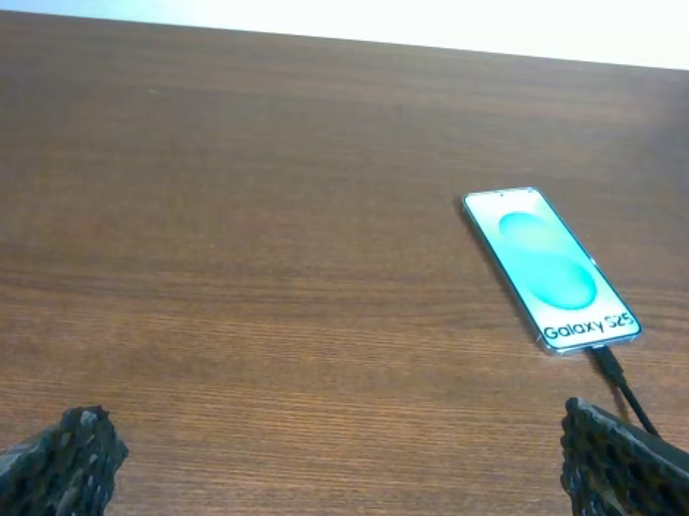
Q1. gap between jaw tips and the phone at pixel (x=552, y=266)? Use a full sentence.
A1. Measured at the fingertips, my distance to the phone at pixel (x=552, y=266) is 285mm.

